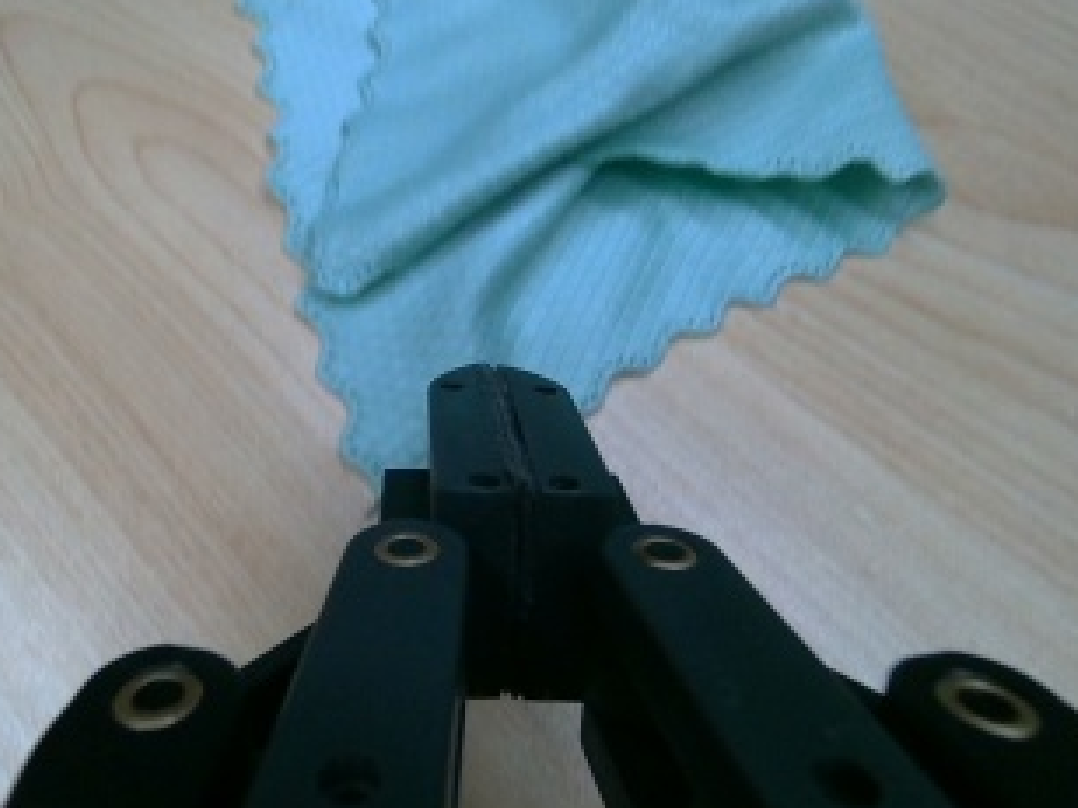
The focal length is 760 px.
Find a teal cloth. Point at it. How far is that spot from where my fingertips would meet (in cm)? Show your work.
Where the fingertips would meet: at (489, 449), depth ≈ 11.2 cm
Teal cloth: at (575, 155), depth ≈ 14.2 cm
Ahead = object depth - fingertip depth = 14.2 - 11.2 = 3.0 cm
Right of the fingertips ≈ 1.9 cm
Down from the fingertips ≈ -5.3 cm
Distance = √(ahead² + right² + down²) = √(3.0² + 1.9² + (-5.3)²) = 6.4 cm
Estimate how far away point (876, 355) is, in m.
0.129
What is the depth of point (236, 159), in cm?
14.5
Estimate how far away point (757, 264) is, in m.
0.137
